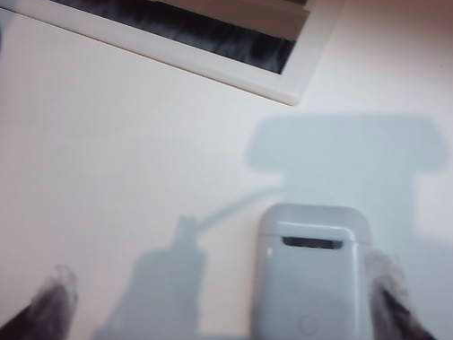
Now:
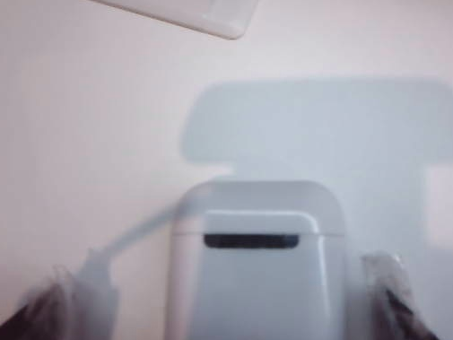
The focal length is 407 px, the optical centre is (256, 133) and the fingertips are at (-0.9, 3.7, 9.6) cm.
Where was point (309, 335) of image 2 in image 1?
[347, 314]
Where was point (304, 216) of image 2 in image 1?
[345, 229]
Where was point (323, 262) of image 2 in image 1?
[356, 261]
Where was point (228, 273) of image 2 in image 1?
[297, 262]
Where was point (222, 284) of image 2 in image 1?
[293, 269]
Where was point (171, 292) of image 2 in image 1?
[259, 273]
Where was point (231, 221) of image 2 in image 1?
[299, 229]
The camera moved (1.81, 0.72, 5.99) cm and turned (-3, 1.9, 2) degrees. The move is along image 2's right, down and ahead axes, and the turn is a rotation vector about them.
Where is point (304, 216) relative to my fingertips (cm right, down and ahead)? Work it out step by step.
Match in image 1: (345, 229)
Lens distortion: small
Corrected for the turn = (345, 229) rotated by (3, -1.9, -2) degrees = (333, 203)
Disparity in x = 333 - 304 = 29 px
Pixels from centre = 333 - 256 = 77 px
Depth = (focal length * move right - pixels from centre * move ahead) / disparity = (407 * 1.81 - 77 * 5.99) / 29 = (736.67 - 461.23) / 29 = 275.44 / 29 = 9.5 cm
Right of the camera = (x - centre x) * depth / focal length = (304 - 256) * 9.5 / 407 = 1.1 cm
Down from the camera = (y - centre y) * depth / focal length = (216 - 133) * 9.5 / 407 = 1.9 cm
From the fingertips = (right, down, depth) - fingertips = (1.1, 1.9, 9.5) - (-0.9, 3.7, 9.6) = (2.0, -1.8, -0.1) cm
Between the fingers? maybe
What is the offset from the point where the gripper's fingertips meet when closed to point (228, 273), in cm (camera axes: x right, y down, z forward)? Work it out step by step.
Match in image 1: (297, 262)
Lens distortion: small
Corrected for the turn = (297, 262) rotated by (3, -1.9, -2) degrees = (287, 237)
Disparity in x = 287 - 228 = 59 px
Pixels from centre = 287 - 256 = 31 px
Depth = (focal length * move right - pixels from centre * move ahead) / disparity = (407 * 1.81 - 31 * 5.99) / 59 = (736.67 - 185.69) / 59 = 550.98 / 59 = 9.3 cm
Right of the camera = (x - centre x) * depth / focal length = (228 - 256) * 9.3 / 407 = -0.6 cm
Down from the camera = (y - centre y) * depth / focal length = (273 - 133) * 9.3 / 407 = 3.2 cm
From the fingertips = (right, down, depth) - fingertips = (-0.6, 3.2, 9.3) - (-0.9, 3.7, 9.6) = (0.3, -0.5, -0.3) cm
Between the fingers? yes
